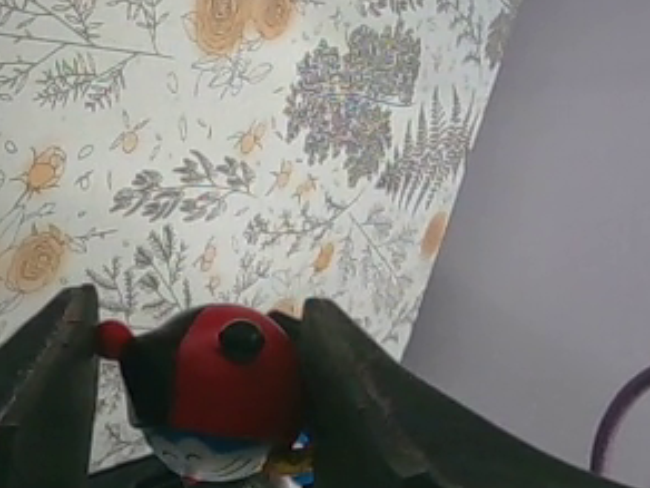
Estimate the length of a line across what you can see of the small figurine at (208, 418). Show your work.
Actual size ≈ 2.7 cm
Edge pixels: (191, 310), (218, 479)
Size in pixels = √((218 - 191)² + (479 - 310)²) = 171 px
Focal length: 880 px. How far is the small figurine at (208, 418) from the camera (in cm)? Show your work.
Distance = focal length × actual size / size in pixels = 880 × 2.7 / 171 = 13.9 cm
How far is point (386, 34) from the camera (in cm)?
52.5
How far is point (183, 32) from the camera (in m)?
0.380
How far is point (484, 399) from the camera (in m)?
0.731
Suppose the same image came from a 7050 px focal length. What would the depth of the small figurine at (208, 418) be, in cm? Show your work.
Distance = focal length × actual size / size in pixels = 7050 × 2.7 / 171 = 111.3 cm
